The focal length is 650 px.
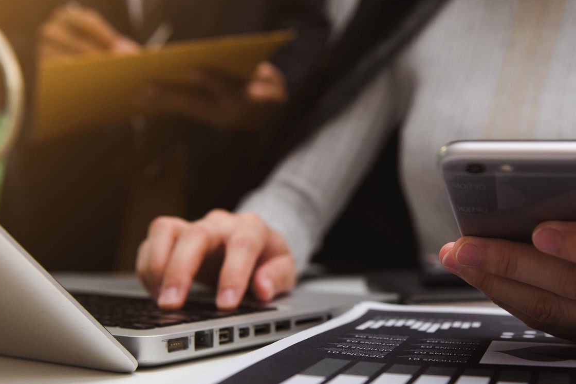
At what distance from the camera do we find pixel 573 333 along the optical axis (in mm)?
342

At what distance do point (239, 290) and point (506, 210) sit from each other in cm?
27

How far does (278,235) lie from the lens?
2.06 feet

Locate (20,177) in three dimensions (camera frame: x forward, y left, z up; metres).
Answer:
(1.38, 0.52, 0.03)

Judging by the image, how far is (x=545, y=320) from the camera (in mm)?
342

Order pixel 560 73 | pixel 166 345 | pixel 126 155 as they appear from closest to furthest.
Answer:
pixel 166 345 → pixel 560 73 → pixel 126 155

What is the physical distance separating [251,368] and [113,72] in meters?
0.52

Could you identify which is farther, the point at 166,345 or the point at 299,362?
the point at 166,345

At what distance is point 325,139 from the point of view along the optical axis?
0.90m

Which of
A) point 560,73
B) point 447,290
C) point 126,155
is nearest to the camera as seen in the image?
point 447,290

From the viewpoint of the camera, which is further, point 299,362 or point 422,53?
point 422,53

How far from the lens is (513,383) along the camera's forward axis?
0.86 feet

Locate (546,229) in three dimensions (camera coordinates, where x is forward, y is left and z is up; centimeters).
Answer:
(28, -11, -2)

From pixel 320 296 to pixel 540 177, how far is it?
343 mm

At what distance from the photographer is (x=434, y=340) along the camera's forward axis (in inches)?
14.1

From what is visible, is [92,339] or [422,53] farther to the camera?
[422,53]

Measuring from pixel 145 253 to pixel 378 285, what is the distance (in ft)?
0.75

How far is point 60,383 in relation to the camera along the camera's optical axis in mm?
358

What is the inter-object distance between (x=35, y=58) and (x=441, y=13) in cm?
76

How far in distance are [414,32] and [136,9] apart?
28.3 inches

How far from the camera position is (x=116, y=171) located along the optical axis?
4.44 ft

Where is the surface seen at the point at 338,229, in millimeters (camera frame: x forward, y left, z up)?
(1013, -79, -58)

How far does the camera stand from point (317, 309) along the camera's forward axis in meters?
0.47
